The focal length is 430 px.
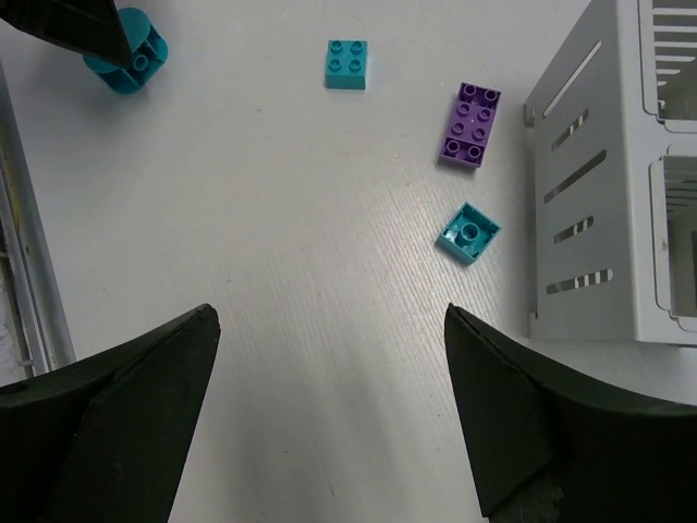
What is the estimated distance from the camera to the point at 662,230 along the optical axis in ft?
0.62

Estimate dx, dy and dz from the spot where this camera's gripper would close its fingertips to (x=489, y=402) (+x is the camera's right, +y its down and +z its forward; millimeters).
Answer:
(40, 16, -47)

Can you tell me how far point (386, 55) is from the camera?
1.169ft

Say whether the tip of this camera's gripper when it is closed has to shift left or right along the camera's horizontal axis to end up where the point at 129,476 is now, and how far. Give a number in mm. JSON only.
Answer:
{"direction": "left", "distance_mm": 40}

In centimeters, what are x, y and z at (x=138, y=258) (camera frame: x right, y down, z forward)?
(-16.9, -0.7, 34.2)

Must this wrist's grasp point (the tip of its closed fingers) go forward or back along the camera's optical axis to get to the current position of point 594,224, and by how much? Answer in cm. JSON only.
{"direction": "forward", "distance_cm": 7.3}

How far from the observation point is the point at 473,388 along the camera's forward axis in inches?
4.60

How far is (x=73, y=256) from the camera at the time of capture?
0.35 meters

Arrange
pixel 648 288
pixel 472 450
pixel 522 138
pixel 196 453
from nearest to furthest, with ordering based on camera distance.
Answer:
pixel 472 450
pixel 648 288
pixel 196 453
pixel 522 138

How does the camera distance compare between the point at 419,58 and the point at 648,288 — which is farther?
the point at 419,58

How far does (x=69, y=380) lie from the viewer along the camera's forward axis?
0.265ft

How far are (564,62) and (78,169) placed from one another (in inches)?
14.96

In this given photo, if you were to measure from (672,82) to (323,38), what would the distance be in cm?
26.2

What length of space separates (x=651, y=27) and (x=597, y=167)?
6.8 centimetres

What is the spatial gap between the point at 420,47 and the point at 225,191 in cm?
20.2

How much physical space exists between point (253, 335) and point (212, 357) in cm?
18.3

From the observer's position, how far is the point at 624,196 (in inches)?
7.73

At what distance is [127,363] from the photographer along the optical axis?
91 millimetres

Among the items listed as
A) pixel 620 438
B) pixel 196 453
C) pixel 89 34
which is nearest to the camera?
pixel 620 438

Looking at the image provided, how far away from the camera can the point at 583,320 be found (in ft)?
0.76

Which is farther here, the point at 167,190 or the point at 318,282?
the point at 167,190

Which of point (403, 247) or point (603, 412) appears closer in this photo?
point (603, 412)

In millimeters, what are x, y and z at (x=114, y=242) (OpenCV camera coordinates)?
(-191, -21, 346)

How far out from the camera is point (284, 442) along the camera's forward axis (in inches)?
12.23

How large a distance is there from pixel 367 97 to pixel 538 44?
0.15 metres

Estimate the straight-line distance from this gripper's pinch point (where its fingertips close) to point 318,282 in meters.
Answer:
0.18

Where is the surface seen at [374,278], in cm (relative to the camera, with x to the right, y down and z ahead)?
(1.9, 0.8, 32.6)
